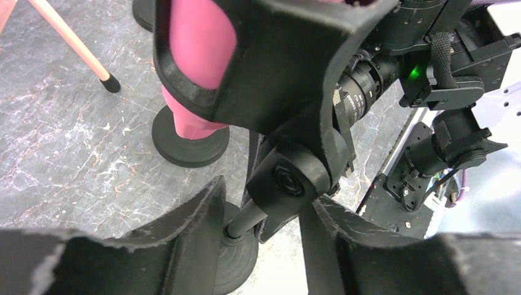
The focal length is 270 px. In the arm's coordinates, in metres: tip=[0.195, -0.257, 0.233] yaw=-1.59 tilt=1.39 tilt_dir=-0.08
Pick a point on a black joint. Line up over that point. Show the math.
Black joint: at (111, 84)
Going straight down, the gripper lands at: (214, 242)
Error right in the picture ≈ -0.162 m
Error up in the picture ≈ 0.202 m
Picture right, in the arm's axes = (cos(yaw), sin(yaw)) = (cos(-1.59), sin(-1.59)) = (-0.019, -1.000)
Picture up, in the arm's axes = (-sin(yaw), cos(yaw)) = (1.000, -0.019)
Move = error right × picture right + error up × picture up = -0.162 × (-0.019, -1.000) + 0.202 × (1.000, -0.019) = (0.205, 0.158) m
Goal = tip + move = (0.195, -0.257) + (0.205, 0.158) = (0.400, -0.099) m
Length of the move = √(0.205² + 0.158²) = 0.259 m
Lined up already (within 0.02 m)? 0.259 ≥ 0.02, so no
